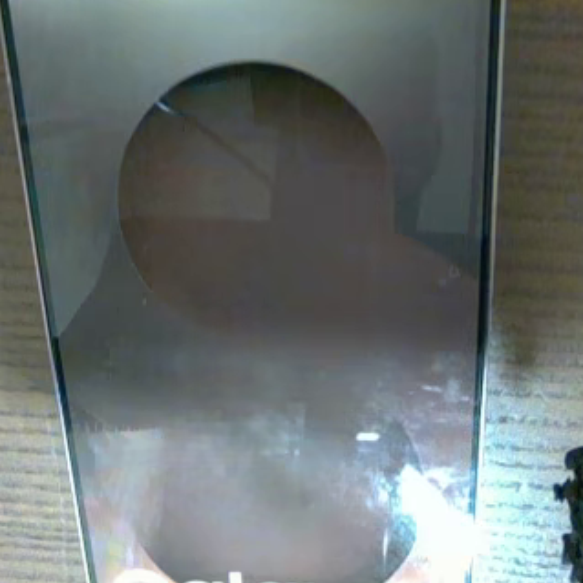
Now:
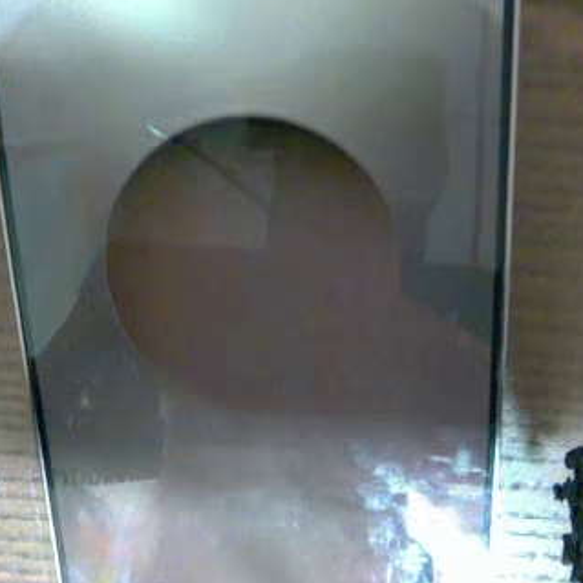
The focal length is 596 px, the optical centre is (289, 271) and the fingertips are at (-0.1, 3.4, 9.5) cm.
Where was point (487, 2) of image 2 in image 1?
out of view
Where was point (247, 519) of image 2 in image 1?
[252, 449]
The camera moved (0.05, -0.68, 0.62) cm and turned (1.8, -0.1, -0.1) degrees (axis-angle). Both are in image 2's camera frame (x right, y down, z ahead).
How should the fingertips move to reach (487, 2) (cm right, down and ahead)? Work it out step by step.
In image 1: out of view, so can't triangulate
Depth by eye ≈ 8.8 cm
Right of the camera = (x − centre x) × depth / focal length = (487 − 289) × 8.8 / 596 = 2.9 cm
Down from the camera = (y − centre y) × depth / focal length = (2 − 271) × 8.8 / 596 = -4.0 cm
From the fingertips = (right, down, depth) − fingertips = (2.9, -4.0, 8.8) − (-0.1, 3.4, 9.5) = (3.0, -7.4, -0.7) cm
Would closing now pinch that exact spot? no
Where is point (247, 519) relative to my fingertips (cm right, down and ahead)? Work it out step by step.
In image 1: (252, 449)
Lens distortion: small
Corrected for the turn = (252, 449) rotated by (-1.8, 0.1, 0.1) degrees = (252, 470)
Parallax in y = 470 − 519 = -49 px
Pixels from centre = 470 − 271 = 199 px
Depth = (focal length × move down − pixels from centre × move ahead) / parallax = (596 × (-0.68) − 199 × 0.62) / (-49) = (-405.28 − 123.38) / (-49) = -528.66 / (-49) = 10.8 cm
Right of the camera = (x − centre x) × depth / focal length = (247 − 289) × 10.8 / 596 = -0.8 cm
Down from the camera = (y − centre y) × depth / focal length = (519 − 271) × 10.8 / 596 = 4.5 cm
From the fingertips = (right, down, depth) − fingertips = (-0.8, 4.5, 10.8) − (-0.1, 3.4, 9.5) = (-0.7, 1.1, 1.3) cm
Would closing now pinch that exact spot? maybe
